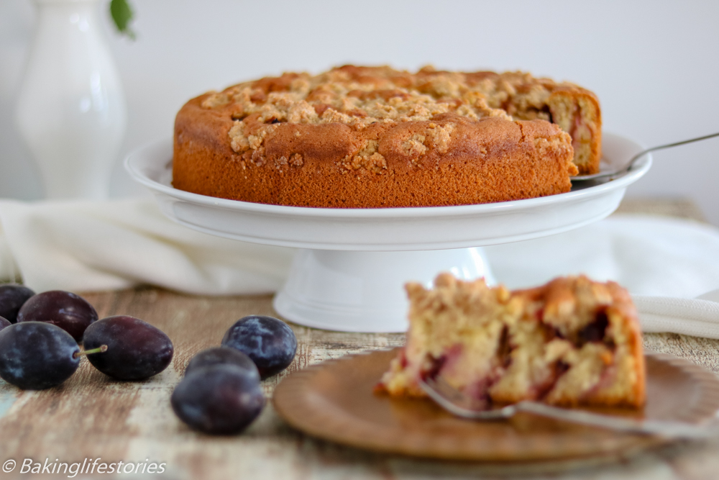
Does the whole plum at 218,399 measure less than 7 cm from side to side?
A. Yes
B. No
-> A.
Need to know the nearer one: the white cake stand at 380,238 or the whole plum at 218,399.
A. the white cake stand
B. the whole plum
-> B.
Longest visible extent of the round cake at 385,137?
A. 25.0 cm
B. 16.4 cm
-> A.
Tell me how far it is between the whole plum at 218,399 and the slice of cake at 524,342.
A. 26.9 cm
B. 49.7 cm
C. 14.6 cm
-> C.
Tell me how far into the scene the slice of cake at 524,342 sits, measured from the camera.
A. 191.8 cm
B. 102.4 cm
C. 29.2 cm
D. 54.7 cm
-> D.
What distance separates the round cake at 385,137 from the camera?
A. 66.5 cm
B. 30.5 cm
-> A.
